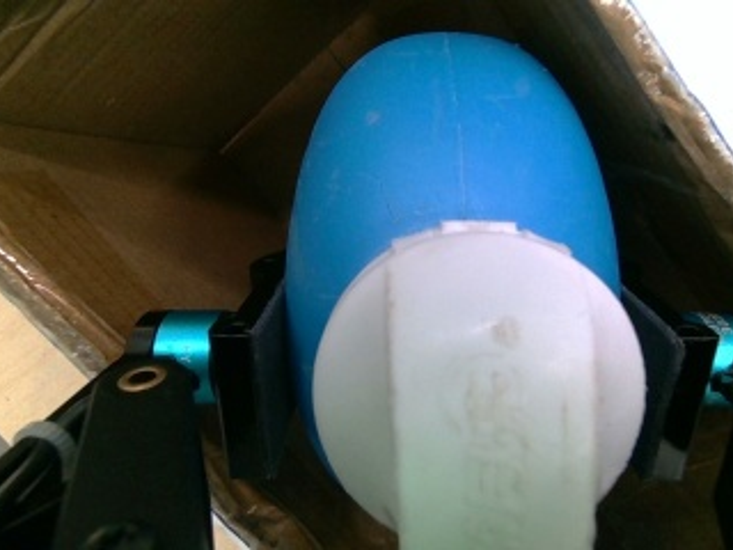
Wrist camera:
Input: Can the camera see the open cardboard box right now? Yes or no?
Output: yes
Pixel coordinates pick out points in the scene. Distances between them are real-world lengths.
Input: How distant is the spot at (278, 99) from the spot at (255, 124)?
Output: 1.6 cm
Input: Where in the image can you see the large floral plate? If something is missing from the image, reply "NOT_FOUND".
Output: NOT_FOUND
